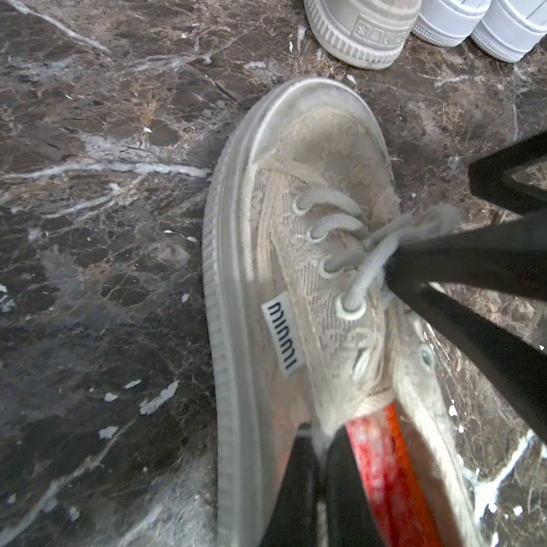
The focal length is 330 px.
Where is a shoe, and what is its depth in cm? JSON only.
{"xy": [362, 7], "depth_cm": 21.4}
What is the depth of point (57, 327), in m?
0.143
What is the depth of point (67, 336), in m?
0.143
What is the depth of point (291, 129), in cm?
14.5
